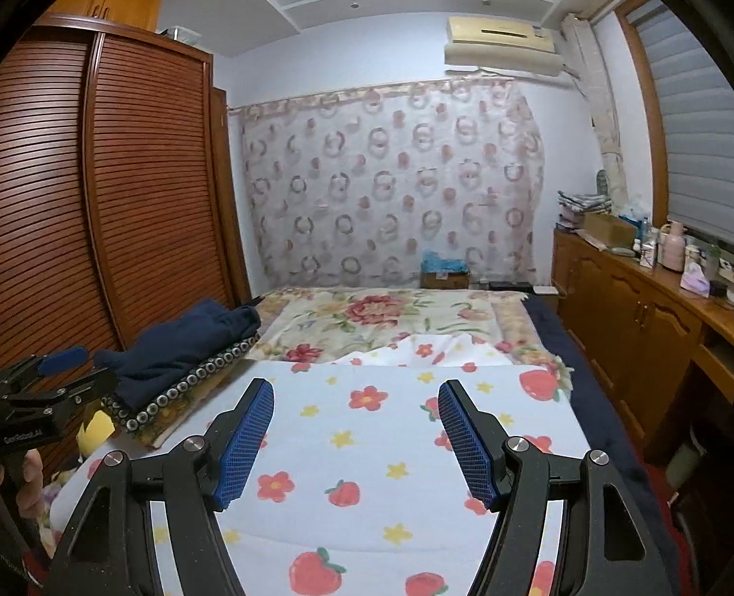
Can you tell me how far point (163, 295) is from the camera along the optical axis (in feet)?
3.31

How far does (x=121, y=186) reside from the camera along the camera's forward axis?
75.0 centimetres

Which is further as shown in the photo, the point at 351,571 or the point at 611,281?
the point at 611,281

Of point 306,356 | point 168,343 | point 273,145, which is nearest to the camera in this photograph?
point 168,343

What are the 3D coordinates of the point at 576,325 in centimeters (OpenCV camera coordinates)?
(134.6, 16.4, 163.1)

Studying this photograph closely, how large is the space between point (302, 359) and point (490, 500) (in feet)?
3.26

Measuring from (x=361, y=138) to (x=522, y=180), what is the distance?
1157mm

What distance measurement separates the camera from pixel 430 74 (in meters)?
1.71

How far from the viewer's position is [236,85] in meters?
1.95

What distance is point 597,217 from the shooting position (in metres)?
1.35

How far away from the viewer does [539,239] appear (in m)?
1.95

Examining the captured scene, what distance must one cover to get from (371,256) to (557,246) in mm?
1395

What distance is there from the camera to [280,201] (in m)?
2.23

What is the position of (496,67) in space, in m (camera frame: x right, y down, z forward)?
(0.930, -1.634, 1.559)

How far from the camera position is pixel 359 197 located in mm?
2118

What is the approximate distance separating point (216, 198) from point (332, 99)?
1219 mm

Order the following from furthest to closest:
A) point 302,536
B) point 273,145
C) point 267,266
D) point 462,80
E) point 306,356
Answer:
point 267,266, point 273,145, point 462,80, point 306,356, point 302,536

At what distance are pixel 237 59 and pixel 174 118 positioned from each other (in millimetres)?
1616

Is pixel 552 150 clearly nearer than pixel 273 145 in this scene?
Yes

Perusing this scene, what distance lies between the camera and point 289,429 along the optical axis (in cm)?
35.4

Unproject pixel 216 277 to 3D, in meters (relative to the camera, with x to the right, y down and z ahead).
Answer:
(-0.725, -0.104, 1.360)

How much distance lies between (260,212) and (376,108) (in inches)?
47.60

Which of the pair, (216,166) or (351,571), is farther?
(216,166)
